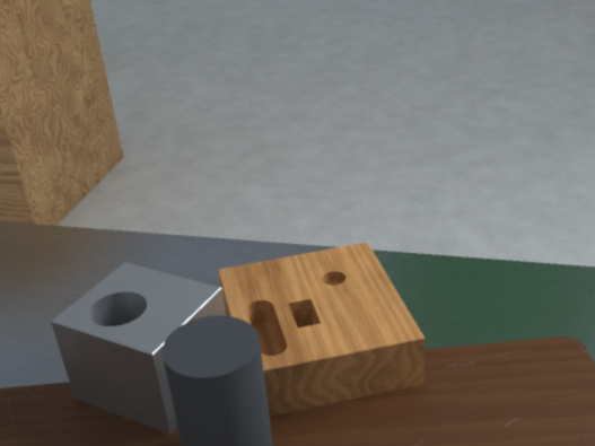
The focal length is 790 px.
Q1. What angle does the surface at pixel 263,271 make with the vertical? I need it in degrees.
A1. About 90 degrees.

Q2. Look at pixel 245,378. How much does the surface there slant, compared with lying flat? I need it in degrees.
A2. About 90 degrees.

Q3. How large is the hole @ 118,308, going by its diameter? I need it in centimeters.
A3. About 3.0 cm.

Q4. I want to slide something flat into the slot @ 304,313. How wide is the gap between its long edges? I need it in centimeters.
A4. About 1.3 cm.

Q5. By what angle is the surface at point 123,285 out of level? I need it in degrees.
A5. About 0 degrees.

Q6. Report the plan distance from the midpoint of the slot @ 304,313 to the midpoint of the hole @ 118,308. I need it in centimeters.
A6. About 9.7 cm.

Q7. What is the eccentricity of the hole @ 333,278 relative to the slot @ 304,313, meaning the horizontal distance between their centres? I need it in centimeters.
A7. About 3.6 cm.

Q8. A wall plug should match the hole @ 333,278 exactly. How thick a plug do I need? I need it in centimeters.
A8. About 1.4 cm.

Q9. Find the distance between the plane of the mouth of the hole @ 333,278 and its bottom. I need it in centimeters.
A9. About 0.7 cm.

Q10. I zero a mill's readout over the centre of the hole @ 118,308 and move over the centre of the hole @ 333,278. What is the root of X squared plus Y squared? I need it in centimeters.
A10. About 12.3 cm.

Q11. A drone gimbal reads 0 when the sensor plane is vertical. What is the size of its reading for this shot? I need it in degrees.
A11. About 30 degrees.

